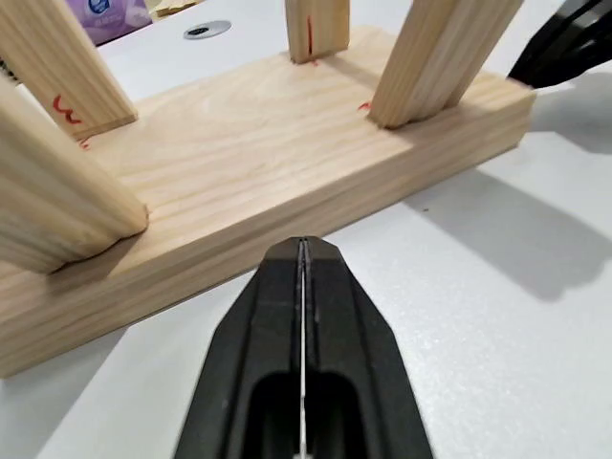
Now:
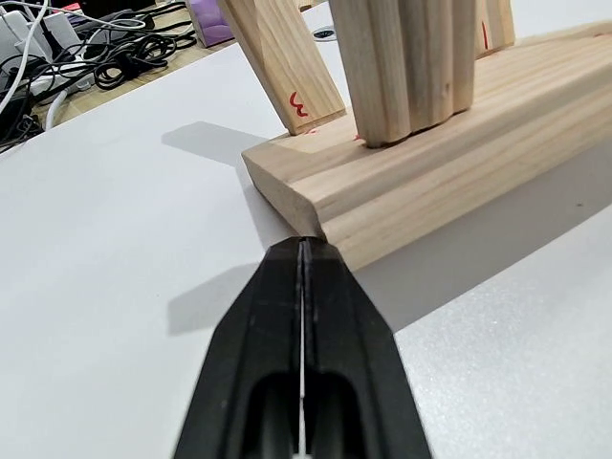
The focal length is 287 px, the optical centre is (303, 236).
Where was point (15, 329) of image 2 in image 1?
out of view
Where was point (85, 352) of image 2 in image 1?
out of view
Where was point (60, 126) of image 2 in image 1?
out of view
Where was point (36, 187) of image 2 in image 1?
out of view
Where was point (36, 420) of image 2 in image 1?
out of view
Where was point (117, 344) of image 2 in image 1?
out of view
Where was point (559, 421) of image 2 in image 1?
out of view
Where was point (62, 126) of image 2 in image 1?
out of view
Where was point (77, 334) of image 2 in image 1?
out of view
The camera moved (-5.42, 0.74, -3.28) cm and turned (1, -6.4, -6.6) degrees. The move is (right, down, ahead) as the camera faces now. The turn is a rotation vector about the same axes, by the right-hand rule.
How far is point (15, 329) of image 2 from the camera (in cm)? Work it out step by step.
Same point in image 1: out of view, so can't triangulate
Depth by eye ≈ 16.4 cm
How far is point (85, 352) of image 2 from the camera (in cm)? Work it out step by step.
Same point in image 1: out of view, so can't triangulate
Depth by eye ≈ 14.8 cm
